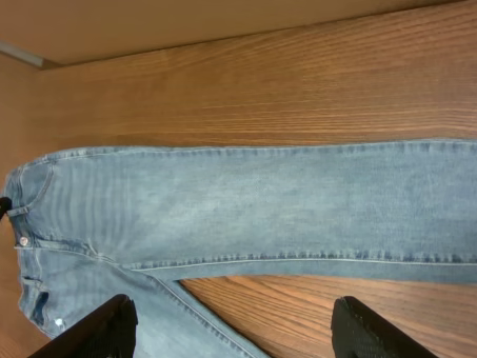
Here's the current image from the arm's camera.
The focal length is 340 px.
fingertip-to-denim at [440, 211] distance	0.363m
